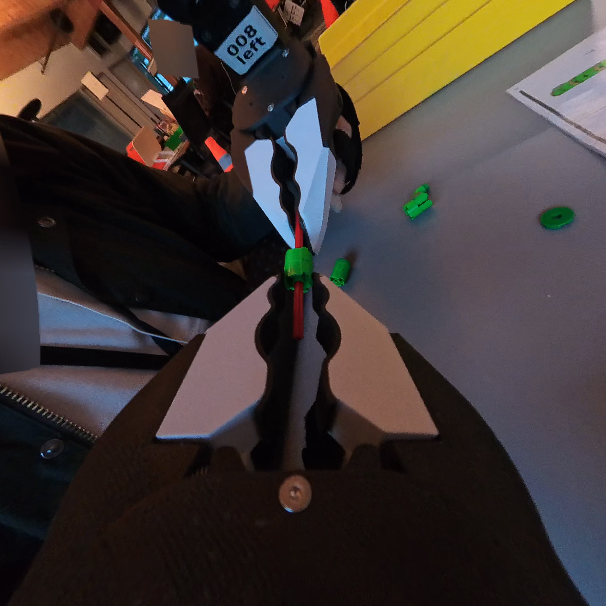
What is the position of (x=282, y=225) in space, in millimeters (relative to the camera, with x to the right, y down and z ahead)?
(-14, -50, 178)

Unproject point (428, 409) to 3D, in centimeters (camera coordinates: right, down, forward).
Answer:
(3.2, 2.7, 7.0)

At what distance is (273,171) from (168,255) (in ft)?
0.62

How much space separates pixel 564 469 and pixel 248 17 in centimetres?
30.5

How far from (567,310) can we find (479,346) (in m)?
0.05

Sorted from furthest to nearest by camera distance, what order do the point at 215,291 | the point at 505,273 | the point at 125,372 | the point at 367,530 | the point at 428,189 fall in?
the point at 215,291 > the point at 428,189 > the point at 125,372 > the point at 505,273 > the point at 367,530

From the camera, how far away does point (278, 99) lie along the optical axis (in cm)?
19.3

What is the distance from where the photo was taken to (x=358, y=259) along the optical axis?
280 mm

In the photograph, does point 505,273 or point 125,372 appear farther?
point 125,372

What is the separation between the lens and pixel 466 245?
214mm

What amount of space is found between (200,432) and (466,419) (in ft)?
0.21

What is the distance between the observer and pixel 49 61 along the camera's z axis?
4510 mm

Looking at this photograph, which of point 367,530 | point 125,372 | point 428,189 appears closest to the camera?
point 367,530

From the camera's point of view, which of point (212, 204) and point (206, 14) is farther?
point (212, 204)

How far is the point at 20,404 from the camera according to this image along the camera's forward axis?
7.48 inches

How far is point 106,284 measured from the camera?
0.26 meters

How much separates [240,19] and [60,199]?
23.2cm

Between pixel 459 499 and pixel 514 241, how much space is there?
0.652 feet

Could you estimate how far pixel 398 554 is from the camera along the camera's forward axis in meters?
0.04

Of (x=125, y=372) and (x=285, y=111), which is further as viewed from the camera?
(x=125, y=372)

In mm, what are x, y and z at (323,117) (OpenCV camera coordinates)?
(13, -117, 173)

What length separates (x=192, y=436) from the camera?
0.06 metres

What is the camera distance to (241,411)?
2.71 inches
